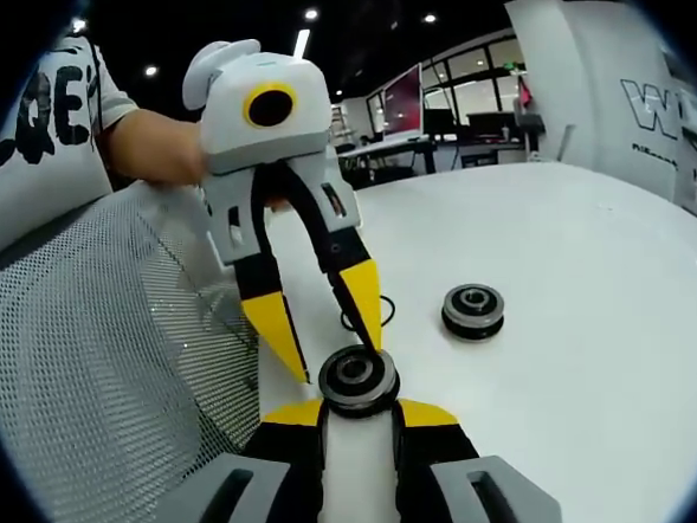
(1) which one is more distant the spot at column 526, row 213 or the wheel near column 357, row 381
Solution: The spot at column 526, row 213.
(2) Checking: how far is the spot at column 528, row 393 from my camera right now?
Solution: Roughly 0.094 m.
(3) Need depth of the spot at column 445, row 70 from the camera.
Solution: Roughly 2.816 m.
